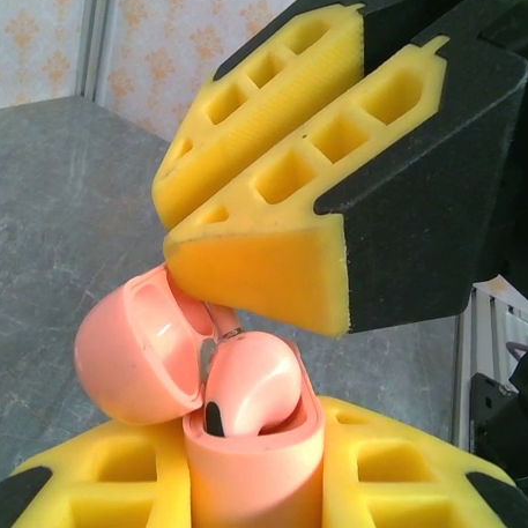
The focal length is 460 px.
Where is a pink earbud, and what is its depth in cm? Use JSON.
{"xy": [254, 380], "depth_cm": 6.6}
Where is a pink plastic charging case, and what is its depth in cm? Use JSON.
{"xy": [139, 340], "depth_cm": 5.8}
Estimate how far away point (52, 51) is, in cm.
72.8
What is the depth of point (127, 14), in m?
0.747
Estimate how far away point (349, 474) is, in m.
0.061
